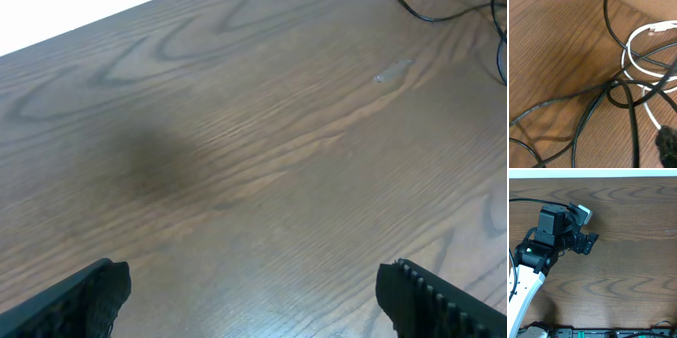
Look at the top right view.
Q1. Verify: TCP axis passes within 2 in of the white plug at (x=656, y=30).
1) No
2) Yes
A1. 1)

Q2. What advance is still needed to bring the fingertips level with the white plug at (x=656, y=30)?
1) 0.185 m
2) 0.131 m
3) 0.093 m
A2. 1)

